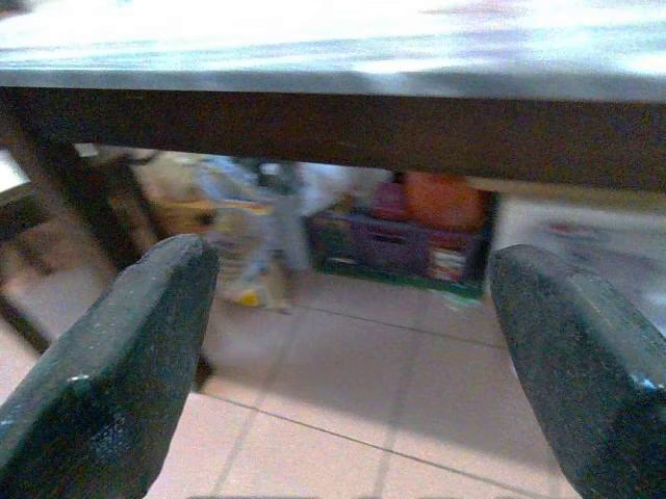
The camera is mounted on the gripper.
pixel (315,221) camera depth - 1014 mm
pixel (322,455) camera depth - 781 mm
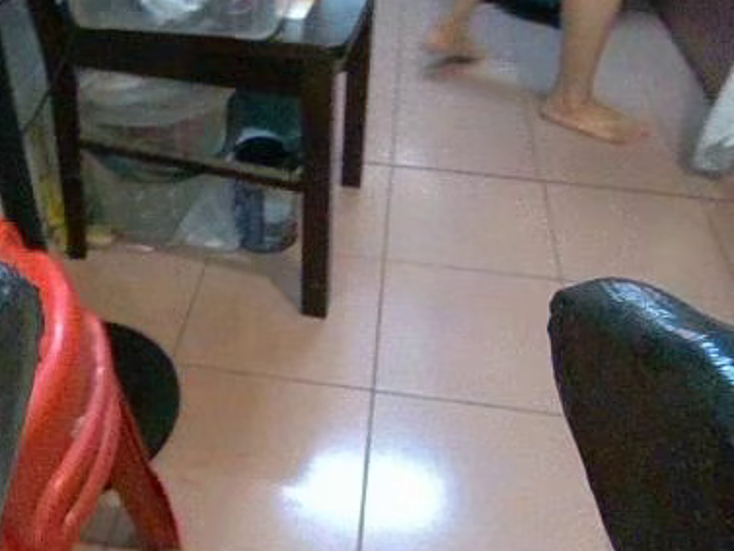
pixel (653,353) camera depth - 82 mm
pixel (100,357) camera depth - 481 mm
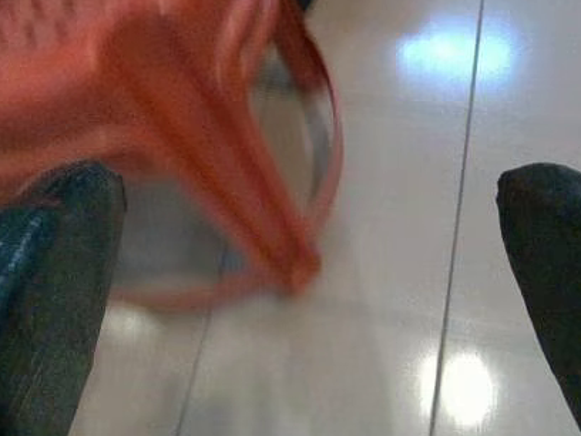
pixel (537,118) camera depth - 703 mm
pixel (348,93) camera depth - 757 mm
